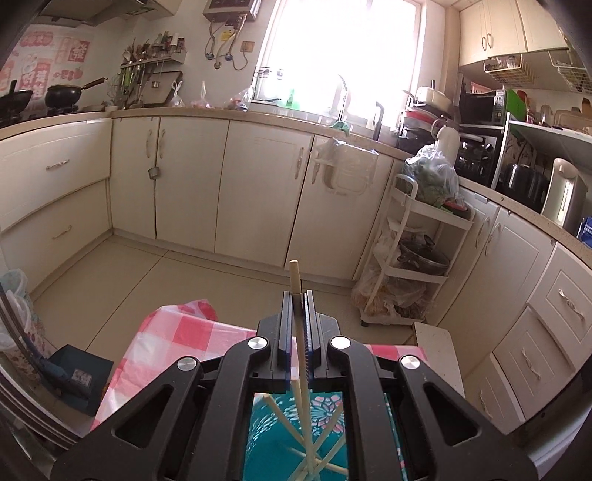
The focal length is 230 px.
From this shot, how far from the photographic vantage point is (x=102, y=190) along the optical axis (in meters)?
0.917

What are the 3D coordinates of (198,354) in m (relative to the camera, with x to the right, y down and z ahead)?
(-0.140, 0.165, 0.280)

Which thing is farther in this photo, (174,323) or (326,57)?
(326,57)

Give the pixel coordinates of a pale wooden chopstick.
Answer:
(295, 276)

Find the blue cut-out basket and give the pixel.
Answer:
[292, 437]

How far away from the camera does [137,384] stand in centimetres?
19.8

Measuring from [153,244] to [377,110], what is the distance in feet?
5.193

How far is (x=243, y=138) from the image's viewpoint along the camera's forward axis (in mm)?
888

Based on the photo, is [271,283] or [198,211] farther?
[271,283]

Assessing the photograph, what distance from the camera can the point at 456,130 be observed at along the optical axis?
858mm

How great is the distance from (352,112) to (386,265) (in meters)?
1.090

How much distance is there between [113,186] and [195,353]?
1.211 meters

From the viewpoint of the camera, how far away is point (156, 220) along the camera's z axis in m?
1.064

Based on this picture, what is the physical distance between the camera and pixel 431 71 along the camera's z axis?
1.074 m

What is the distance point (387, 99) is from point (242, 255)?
141.6 cm

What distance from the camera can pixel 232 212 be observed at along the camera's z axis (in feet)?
3.396

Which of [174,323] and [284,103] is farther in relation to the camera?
[284,103]

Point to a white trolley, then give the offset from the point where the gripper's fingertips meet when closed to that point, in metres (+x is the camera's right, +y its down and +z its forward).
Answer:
[411,259], offset (0.480, 0.044, 0.717)

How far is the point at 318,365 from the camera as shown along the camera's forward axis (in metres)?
0.070

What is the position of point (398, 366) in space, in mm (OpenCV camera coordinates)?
(35, 42, 62)
